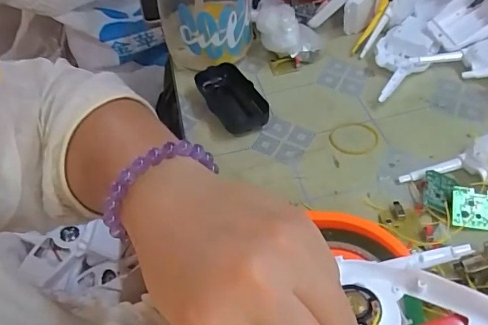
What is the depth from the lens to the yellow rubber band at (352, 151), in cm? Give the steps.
Edge pixels: (328, 138), (379, 138)
Actual span across the view: about 5.3 cm
Apparent span = 379 - 328 = 51 px
Focal length: about 420 px
Distance from the camera = focal length * actual span / apparent span = 420 * 5.3 / 51 = 43.6 cm
